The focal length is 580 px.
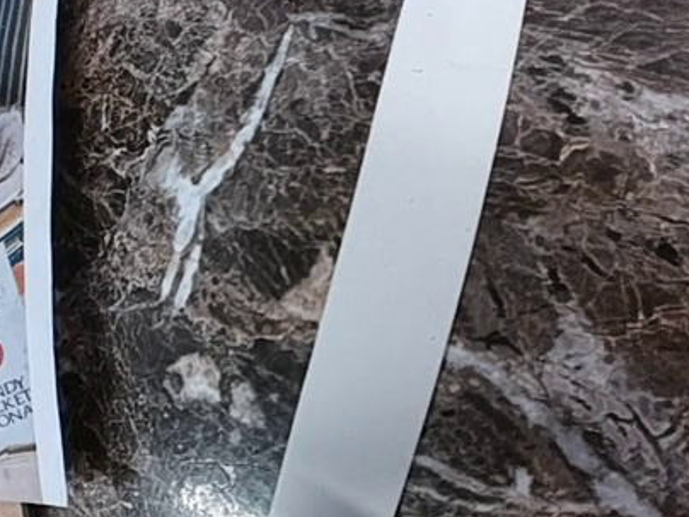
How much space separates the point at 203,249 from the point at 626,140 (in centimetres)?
9.2

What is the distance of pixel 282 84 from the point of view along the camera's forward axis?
0.416 ft

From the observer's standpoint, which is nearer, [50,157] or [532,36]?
[532,36]

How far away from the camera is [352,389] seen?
11.1 centimetres

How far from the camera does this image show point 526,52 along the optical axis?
0.105m

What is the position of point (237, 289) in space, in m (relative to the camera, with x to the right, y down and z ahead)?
(-0.023, 0.007, 0.125)

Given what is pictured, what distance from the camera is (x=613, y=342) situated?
92 mm

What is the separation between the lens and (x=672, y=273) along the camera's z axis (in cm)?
8.9

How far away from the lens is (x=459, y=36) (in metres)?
0.110

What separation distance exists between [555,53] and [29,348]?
5.67 inches

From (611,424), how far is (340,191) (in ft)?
0.223

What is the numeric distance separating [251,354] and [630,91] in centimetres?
9.2

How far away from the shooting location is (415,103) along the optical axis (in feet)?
0.370

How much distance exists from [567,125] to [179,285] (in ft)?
0.297

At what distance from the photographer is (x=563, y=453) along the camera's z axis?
93mm

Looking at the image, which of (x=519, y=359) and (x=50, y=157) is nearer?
(x=519, y=359)

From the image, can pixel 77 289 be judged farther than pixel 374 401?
Yes

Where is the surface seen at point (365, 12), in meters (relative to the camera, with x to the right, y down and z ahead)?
(0.005, -0.054, 0.120)

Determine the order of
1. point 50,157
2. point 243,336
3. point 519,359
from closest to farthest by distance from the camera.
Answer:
point 519,359
point 243,336
point 50,157

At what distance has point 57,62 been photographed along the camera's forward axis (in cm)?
16.6

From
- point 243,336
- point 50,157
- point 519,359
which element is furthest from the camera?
point 50,157

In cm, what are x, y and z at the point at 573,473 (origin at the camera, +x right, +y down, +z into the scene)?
(4.0, 3.7, 9.2)

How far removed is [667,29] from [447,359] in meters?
0.075
